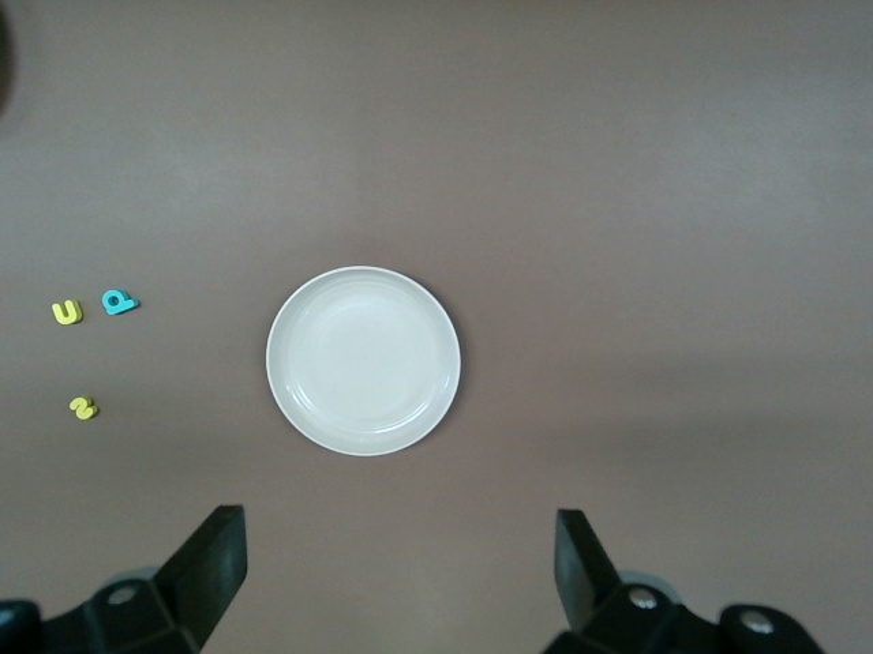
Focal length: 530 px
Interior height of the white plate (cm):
1.7 centimetres
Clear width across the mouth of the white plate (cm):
18.5 centimetres
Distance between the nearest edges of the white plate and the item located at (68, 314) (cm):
20.8 centimetres
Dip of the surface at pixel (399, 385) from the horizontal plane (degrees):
2°
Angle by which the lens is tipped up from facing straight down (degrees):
9°
